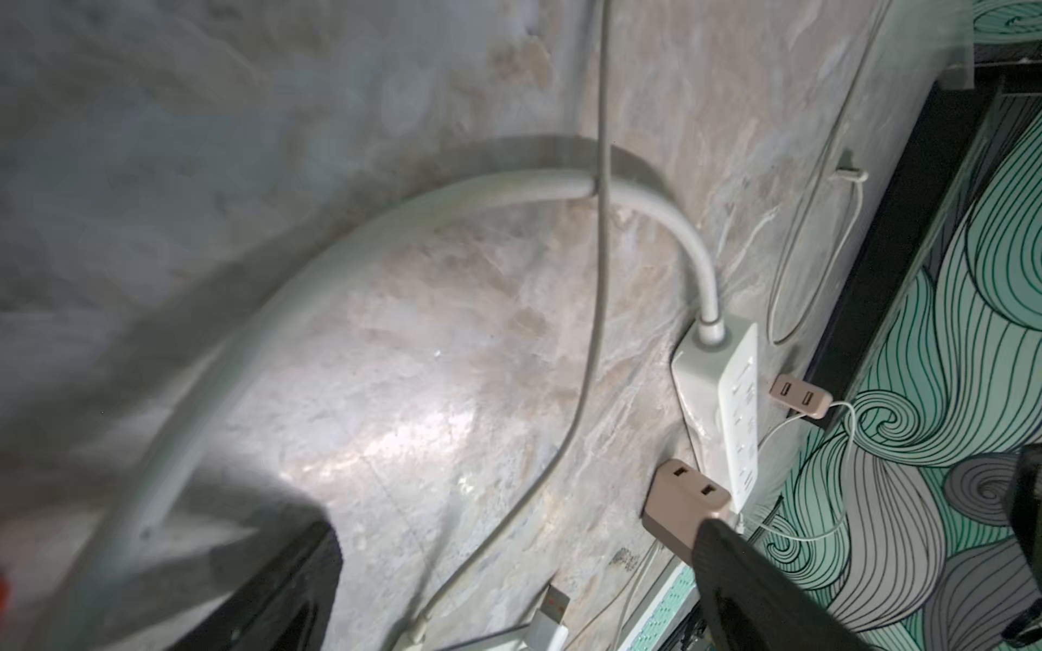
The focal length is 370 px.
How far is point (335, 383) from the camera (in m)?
0.086
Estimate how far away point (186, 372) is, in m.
0.068
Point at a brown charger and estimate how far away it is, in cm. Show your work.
Location: (689, 500)
Opposite edges: (659, 540), (703, 474)
Size in pixels = √((703 - 659)² + (540 - 474)²) = 79 px
Real size ≈ 4.9 cm
Depth = focal length · real size / size in pixels = 370 · 4.9 / 79 = 22.9 cm
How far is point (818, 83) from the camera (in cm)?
19.0
